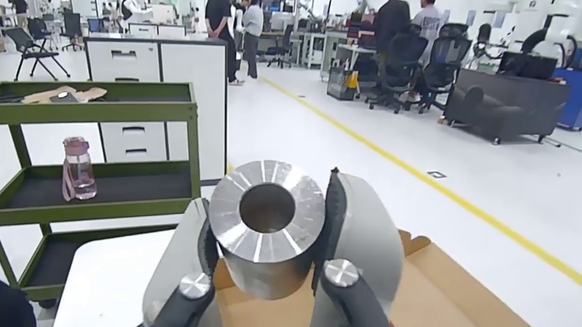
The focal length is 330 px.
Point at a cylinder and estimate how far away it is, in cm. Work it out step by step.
Position in the image: (271, 255)
Edge pixels: (208, 212), (315, 242)
Span in pixels = sqrt((315 - 208)^2 + (242 - 212)^2) = 111 px
Physical span ≈ 3.8 cm
Distance from the camera = focal length * physical span / span in pixels = 330 * 3.8 / 111 = 11.3 cm
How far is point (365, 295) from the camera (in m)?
0.09
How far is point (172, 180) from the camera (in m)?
1.24
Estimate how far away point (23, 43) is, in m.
3.79
